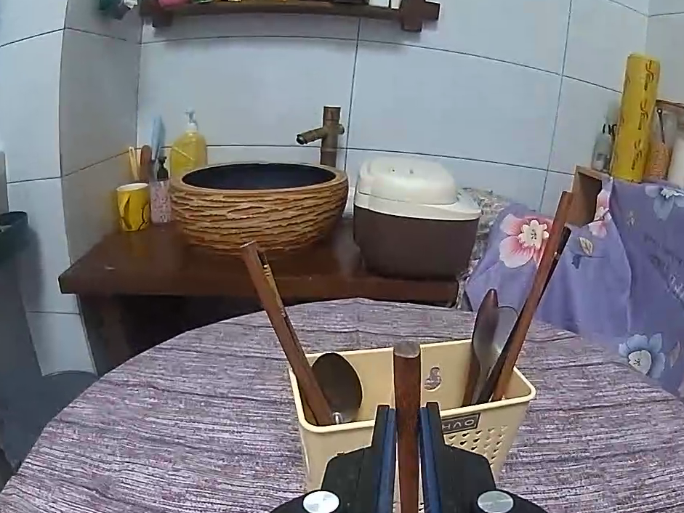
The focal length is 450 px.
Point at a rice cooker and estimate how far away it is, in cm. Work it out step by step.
Position in the image: (416, 223)
Edges: (354, 211), (477, 226)
Size in the image = √((477 - 354)² + (226 - 211)²) = 124 px
True size ≈ 21.7 cm
Depth = focal length · true size / size in the image = 450 · 21.7 / 124 = 78.8 cm
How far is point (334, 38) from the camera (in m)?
0.992
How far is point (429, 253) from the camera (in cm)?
77.7
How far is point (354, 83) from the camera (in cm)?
105.3
